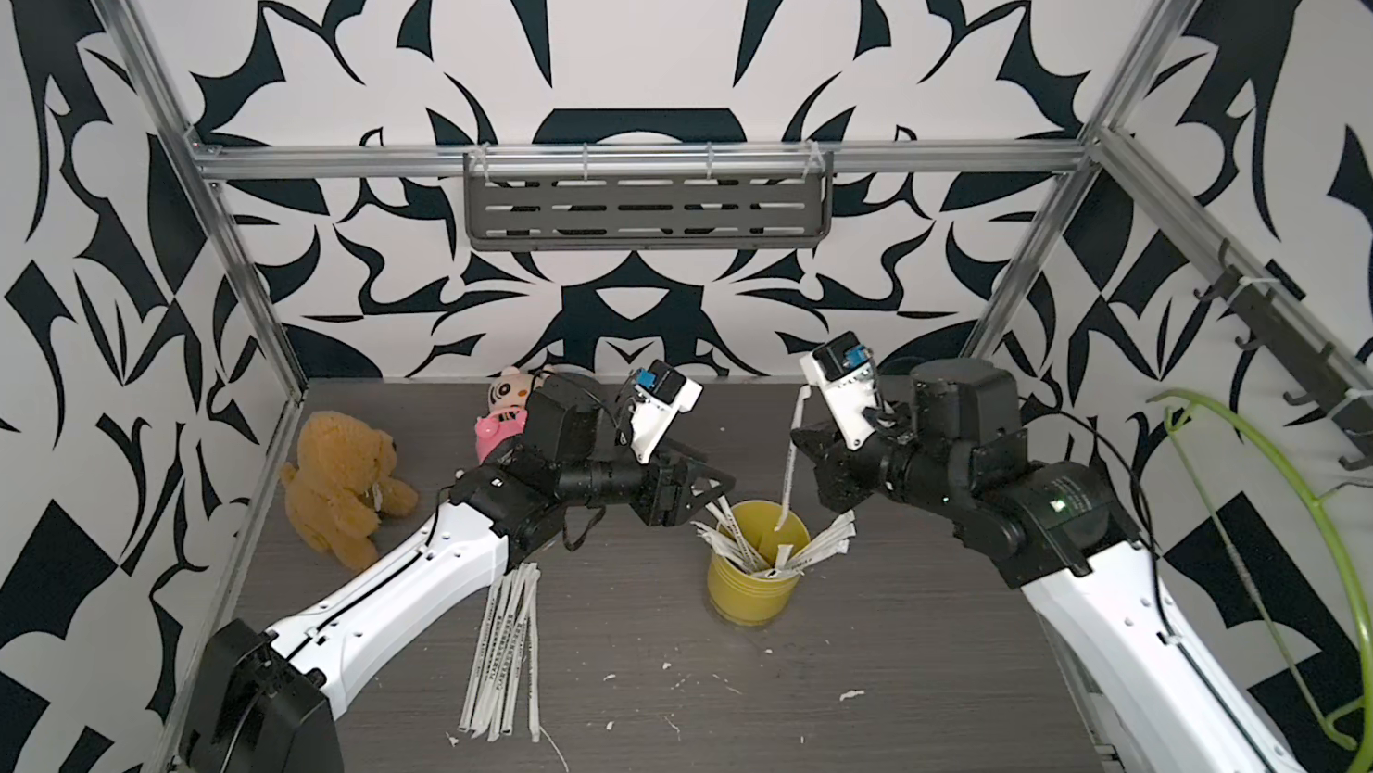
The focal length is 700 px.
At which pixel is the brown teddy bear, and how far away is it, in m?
(340, 483), 0.885 m
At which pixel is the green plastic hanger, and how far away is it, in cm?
(1174, 417), 80.2 cm
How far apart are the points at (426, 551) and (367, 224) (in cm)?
68.9
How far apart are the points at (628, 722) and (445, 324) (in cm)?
69.5
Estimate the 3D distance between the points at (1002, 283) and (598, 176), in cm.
66.9
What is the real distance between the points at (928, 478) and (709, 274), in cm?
65.6
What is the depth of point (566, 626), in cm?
94.8
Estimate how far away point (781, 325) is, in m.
1.188
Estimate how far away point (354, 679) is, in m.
0.465
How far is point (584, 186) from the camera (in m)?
0.951
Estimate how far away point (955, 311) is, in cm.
116.6
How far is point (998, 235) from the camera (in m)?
1.055
